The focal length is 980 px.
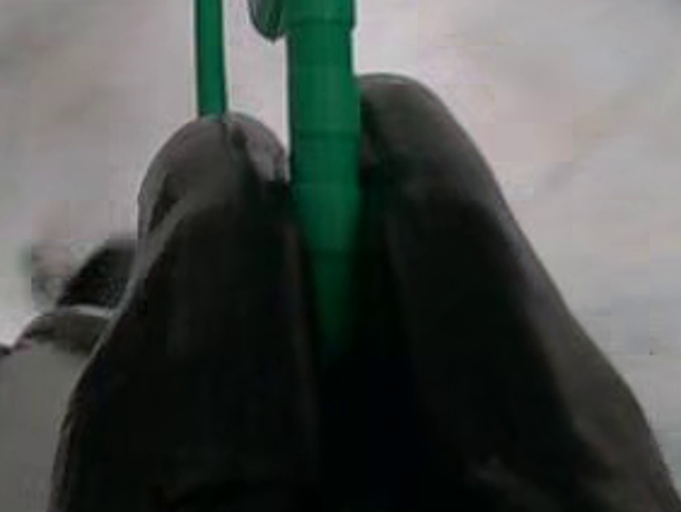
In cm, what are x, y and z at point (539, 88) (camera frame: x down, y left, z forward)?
(-10.6, -12.2, 62.5)

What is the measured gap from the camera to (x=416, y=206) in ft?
0.233

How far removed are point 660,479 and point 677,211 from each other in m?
0.620

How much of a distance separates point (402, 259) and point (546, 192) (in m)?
0.585

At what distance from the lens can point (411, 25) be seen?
0.607 m

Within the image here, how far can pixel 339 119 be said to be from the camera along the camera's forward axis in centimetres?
7.5

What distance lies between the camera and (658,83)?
0.639 metres

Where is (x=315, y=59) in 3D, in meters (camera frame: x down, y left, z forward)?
(-0.015, 0.002, 0.076)

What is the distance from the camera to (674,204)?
655 mm

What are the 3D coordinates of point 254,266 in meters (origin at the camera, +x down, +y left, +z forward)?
(0.001, 0.006, 0.065)

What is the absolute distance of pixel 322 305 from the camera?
0.071 metres

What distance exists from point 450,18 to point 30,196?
286 mm

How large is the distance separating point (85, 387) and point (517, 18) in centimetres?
59.0

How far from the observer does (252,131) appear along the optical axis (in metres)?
0.082

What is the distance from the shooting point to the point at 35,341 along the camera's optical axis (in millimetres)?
335

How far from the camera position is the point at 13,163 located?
59.0cm

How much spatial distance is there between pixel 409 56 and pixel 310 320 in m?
0.561
